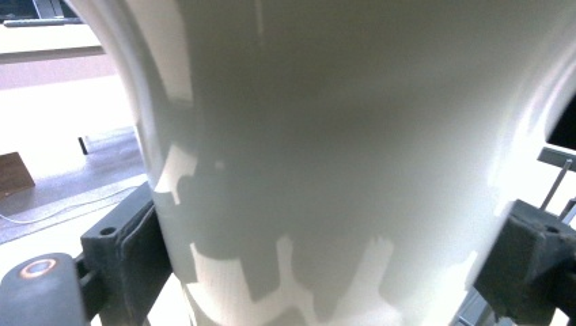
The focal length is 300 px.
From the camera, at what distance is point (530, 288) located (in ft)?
0.22

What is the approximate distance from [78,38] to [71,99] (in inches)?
9.81

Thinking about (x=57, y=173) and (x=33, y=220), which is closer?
(x=33, y=220)

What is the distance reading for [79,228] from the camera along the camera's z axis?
27.7cm

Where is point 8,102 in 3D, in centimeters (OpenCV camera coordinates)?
(-106.0, -23.1, 111.2)

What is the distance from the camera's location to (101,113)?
1.30 m

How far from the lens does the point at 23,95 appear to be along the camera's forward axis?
1.13 metres

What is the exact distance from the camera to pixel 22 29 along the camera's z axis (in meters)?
1.19

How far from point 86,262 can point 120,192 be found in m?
1.70

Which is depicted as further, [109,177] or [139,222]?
[109,177]

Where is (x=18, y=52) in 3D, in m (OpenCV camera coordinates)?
(-0.983, -0.405, 1.069)

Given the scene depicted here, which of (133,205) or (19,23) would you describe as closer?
(133,205)

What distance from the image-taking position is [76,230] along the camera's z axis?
0.28m

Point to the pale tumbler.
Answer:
(340,156)

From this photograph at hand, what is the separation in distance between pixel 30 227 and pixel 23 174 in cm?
37.8

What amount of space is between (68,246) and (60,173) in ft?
6.00

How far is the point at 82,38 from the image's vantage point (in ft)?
3.79

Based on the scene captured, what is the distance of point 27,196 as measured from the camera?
1.50 meters
